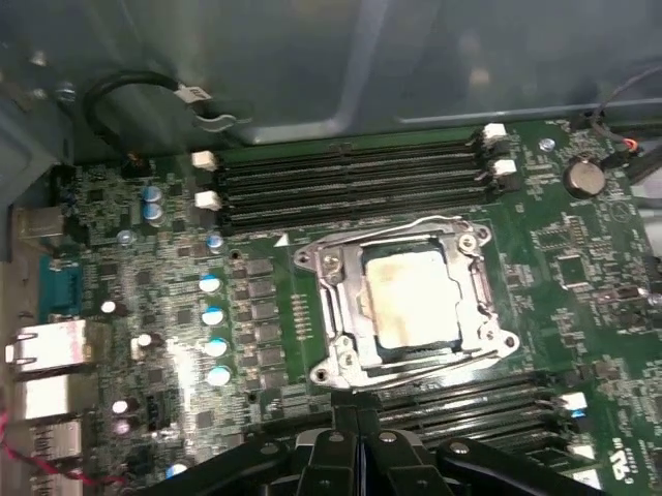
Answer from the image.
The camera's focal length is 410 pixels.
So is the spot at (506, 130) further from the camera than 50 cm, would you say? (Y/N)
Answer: N.
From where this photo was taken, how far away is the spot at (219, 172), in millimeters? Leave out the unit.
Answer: 198
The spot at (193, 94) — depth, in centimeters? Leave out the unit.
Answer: 17.2
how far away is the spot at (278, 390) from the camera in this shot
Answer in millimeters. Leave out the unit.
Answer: 188
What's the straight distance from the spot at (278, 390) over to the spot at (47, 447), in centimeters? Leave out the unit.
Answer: 9.3
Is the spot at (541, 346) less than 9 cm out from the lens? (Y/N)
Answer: N.
